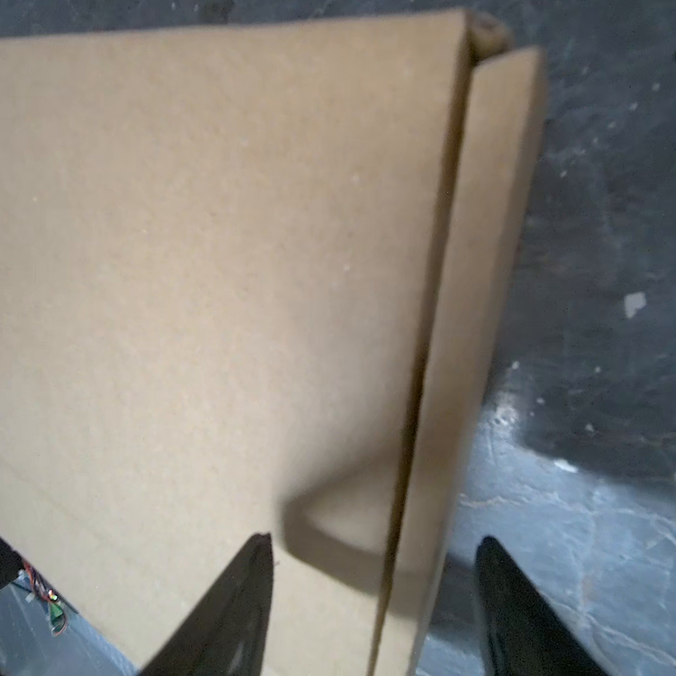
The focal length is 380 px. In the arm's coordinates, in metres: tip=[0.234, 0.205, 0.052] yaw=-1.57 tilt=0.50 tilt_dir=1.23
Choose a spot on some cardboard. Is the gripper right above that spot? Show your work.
Cardboard: at (197, 228)
Going straight down, the gripper lands at: (439, 455)
Offset right in the image ≈ -0.040 m
Offset up in the image ≈ 0.071 m
Image right, in the arm's axes = (cos(yaw), sin(yaw)) = (cos(-1.57), sin(-1.57)) = (0.001, -1.000)
Image up, in the arm's axes = (-sin(yaw), cos(yaw)) = (1.000, 0.001)
Move = offset right · image right + offset up · image up = -0.040 · (0.001, -1.000) + 0.071 · (1.000, 0.001) = (0.071, 0.040) m
Goal = tip + move = (0.234, 0.205) + (0.071, 0.040) = (0.305, 0.245) m
Length of the move = √(0.071² + 0.040²) = 0.081 m
Lined up (within 0.02 m)? 0.081 ≥ 0.02, so no
